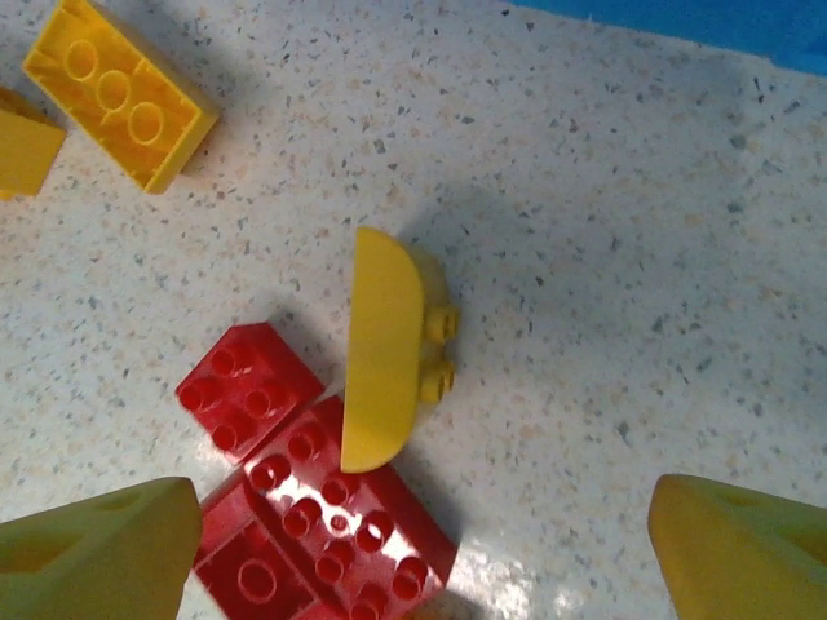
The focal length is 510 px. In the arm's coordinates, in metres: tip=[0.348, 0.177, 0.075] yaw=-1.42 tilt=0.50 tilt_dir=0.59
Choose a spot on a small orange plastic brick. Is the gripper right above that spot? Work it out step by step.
Small orange plastic brick: pixel (30, 136)
Going straight down, the gripper lands at: (469, 425)
Offset right in the image ≈ -0.153 m
Offset up in the image ≈ 0.099 m
Image right, in the arm's axes = (cos(yaw), sin(yaw)) = (cos(-1.42), sin(-1.42)) = (0.150, -0.989)
Image up, in the arm's axes = (-sin(yaw), cos(yaw)) = (0.989, 0.150)
Move = offset right × image right + offset up × image up = -0.153 × (0.150, -0.989) + 0.099 × (0.989, 0.150) = (0.075, 0.166) m
Goal = tip + move = (0.348, 0.177) + (0.075, 0.166) = (0.423, 0.343) m
Distance to move = √(0.075² + 0.166²) = 0.182 m
Lined up (within 0.02 m)? 0.182 ≥ 0.02, so no
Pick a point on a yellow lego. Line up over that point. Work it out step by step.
Yellow lego: pixel (107, 78)
Going straight down, the gripper lands at: (469, 425)
Offset right in the image ≈ -0.110 m
Offset up in the image ≈ 0.110 m
Image right, in the arm's axes = (cos(yaw), sin(yaw)) = (cos(-1.42), sin(-1.42)) = (0.150, -0.989)
Image up, in the arm's axes = (-sin(yaw), cos(yaw)) = (0.989, 0.150)
Move = offset right × image right + offset up × image up = -0.110 × (0.150, -0.989) + 0.110 × (0.989, 0.150) = (0.092, 0.125) m
Goal = tip + move = (0.348, 0.177) + (0.092, 0.125) = (0.440, 0.302) m
Distance to move = √(0.092² + 0.125²) = 0.155 m
Lined up already (within 0.02 m)? 0.155 ≥ 0.02, so no
